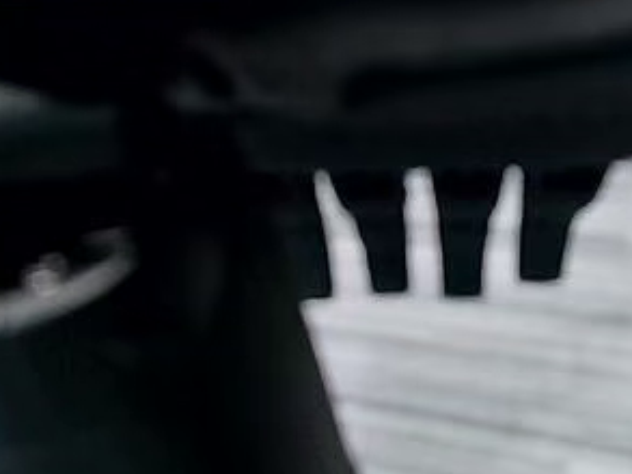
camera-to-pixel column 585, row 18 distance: 58 millimeters
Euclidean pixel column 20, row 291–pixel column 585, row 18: 72 millimeters
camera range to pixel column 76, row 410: 76 millimeters
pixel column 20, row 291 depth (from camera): 88 millimeters
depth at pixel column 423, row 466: 664 millimeters
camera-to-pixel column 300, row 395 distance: 90 millimeters
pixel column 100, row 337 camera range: 75 millimeters
